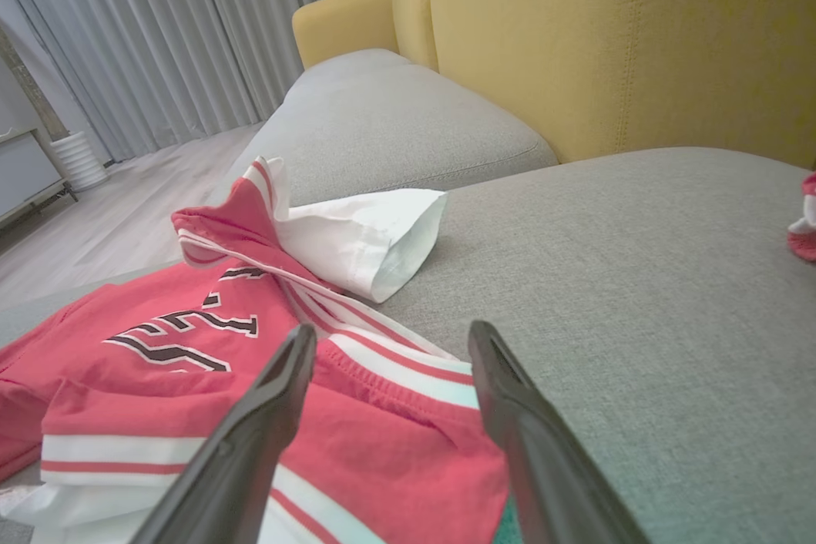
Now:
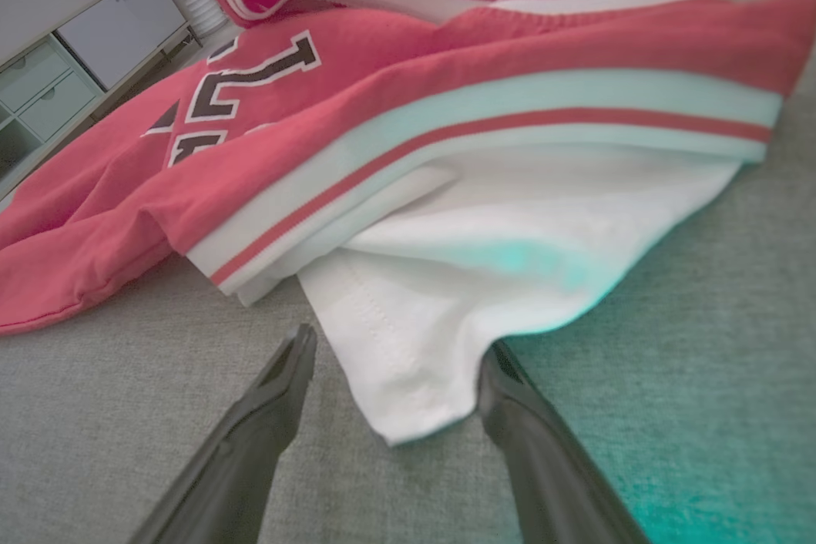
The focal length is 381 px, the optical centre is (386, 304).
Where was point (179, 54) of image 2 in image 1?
[50, 206]
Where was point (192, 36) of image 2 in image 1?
[67, 190]
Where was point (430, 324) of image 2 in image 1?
out of view
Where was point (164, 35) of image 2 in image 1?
[36, 190]
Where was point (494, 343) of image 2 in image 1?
out of view
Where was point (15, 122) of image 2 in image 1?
out of view
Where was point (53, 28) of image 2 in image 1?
out of view
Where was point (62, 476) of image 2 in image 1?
out of view
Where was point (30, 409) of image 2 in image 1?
out of view
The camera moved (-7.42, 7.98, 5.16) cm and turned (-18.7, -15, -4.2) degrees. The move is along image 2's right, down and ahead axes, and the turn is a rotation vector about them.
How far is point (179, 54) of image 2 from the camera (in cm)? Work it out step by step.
In image 1: (50, 206)
Lens distortion: too large to triangulate
Estimated depth ≈ 251.7 cm
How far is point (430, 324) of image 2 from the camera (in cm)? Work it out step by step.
In image 1: out of view, so can't triangulate
Estimated depth ≈ 10.1 cm
